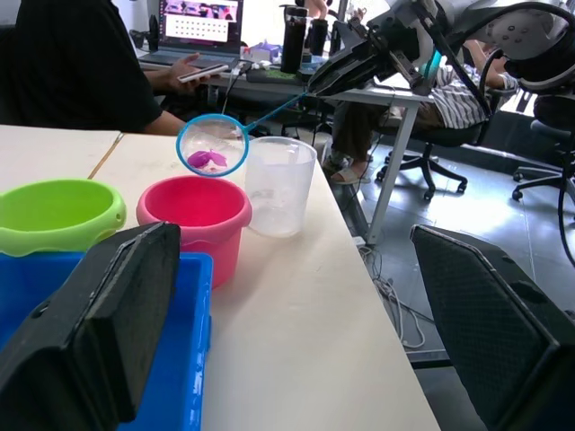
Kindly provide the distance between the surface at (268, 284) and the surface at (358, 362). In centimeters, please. 12.4 cm
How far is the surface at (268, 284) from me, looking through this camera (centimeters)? 38.6 cm
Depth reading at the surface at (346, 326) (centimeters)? 34.8 cm
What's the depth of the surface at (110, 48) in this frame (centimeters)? 84.8 cm
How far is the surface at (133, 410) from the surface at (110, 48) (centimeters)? 98.4 cm
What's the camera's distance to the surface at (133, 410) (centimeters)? 6.6 cm
